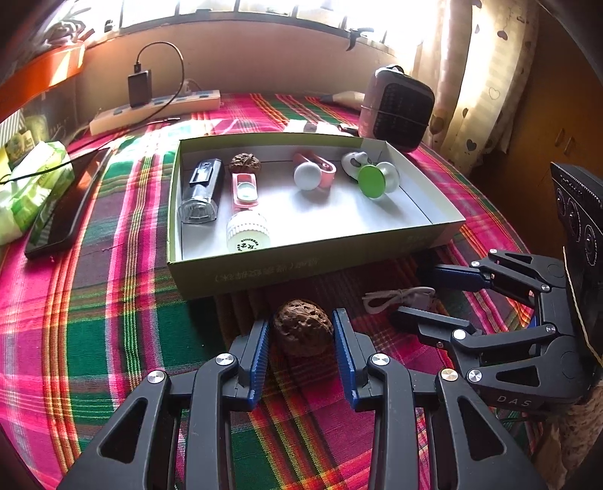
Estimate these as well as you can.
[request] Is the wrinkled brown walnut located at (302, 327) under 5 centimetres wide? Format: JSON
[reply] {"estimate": true}
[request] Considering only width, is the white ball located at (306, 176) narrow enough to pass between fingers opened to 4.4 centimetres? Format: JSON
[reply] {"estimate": true}
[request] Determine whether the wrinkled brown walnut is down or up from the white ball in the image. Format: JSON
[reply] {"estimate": "down"}
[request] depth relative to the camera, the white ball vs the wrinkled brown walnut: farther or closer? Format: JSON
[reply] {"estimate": "farther"}
